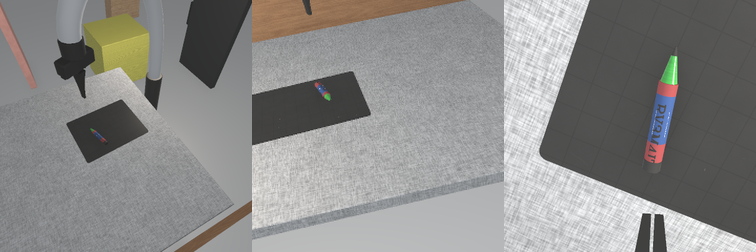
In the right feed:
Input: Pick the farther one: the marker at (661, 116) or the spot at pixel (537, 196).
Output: the spot at pixel (537, 196)
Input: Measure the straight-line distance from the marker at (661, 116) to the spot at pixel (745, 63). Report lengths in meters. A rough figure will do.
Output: approximately 0.09 meters
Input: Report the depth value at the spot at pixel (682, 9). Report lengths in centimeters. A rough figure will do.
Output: approximately 28 centimeters
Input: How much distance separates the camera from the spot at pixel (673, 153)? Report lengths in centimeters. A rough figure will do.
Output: approximately 32 centimeters
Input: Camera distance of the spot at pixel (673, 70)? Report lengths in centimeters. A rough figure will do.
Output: approximately 28 centimeters
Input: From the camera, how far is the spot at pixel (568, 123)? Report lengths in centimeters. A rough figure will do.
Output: approximately 33 centimeters
